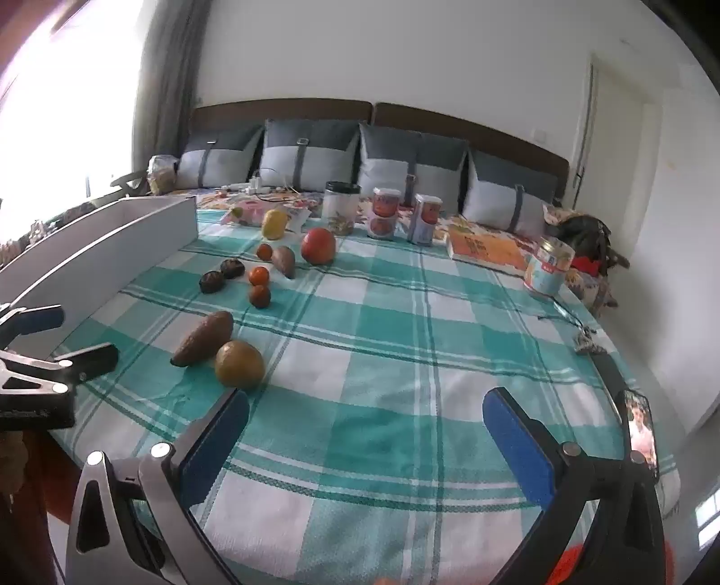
The width of the red apple at (x=318, y=242) is 0.059 m.
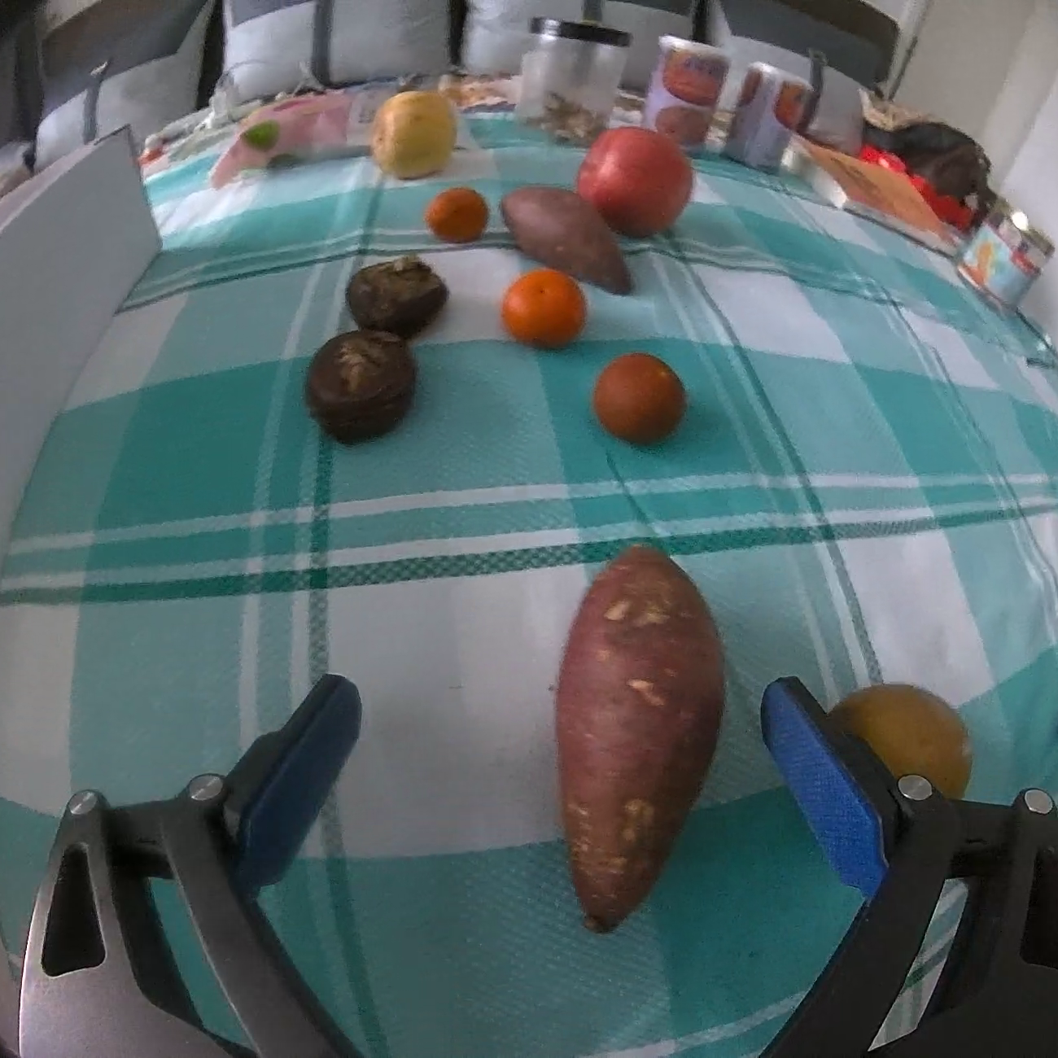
The width of the dark reddish round fruit at (x=640, y=402) is 0.030 m.
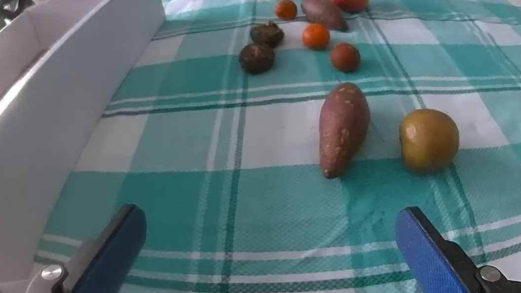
The width of the larger sweet potato at (x=345, y=109) is 0.037 m.
